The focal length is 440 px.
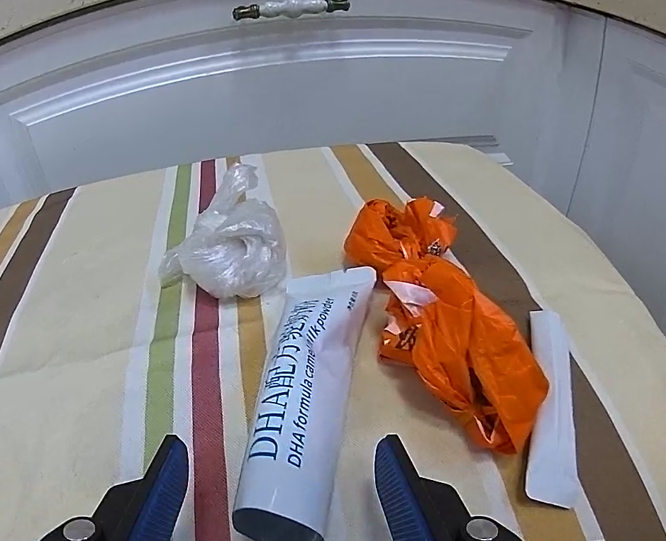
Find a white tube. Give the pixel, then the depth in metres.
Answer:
(303, 404), 0.125 metres

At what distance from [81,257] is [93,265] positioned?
0.018 metres

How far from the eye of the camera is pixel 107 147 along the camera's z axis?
0.412 meters

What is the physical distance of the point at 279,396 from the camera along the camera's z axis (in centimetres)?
12.6

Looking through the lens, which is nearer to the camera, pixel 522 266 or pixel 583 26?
pixel 522 266

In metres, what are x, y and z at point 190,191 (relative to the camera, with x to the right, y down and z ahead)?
(-0.103, -0.061, 0.309)

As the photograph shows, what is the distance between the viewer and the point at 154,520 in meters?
0.080

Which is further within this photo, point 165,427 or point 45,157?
point 45,157

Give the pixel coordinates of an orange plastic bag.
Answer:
(459, 347)

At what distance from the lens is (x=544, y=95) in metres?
0.565

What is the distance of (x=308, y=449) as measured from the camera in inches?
4.45

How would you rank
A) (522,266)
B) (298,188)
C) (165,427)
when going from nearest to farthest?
(165,427)
(522,266)
(298,188)

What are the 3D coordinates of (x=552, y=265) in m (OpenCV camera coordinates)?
(0.128, -0.007, 0.234)

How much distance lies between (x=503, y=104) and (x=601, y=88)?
15.5 centimetres

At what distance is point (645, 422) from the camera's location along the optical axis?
0.487 feet

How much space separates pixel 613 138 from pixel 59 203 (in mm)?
664

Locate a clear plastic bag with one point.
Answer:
[232, 248]

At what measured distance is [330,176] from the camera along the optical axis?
31.8 cm

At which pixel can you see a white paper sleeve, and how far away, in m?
(552, 411), 0.142 m

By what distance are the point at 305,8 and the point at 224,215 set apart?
0.289m

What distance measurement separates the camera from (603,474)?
0.131m
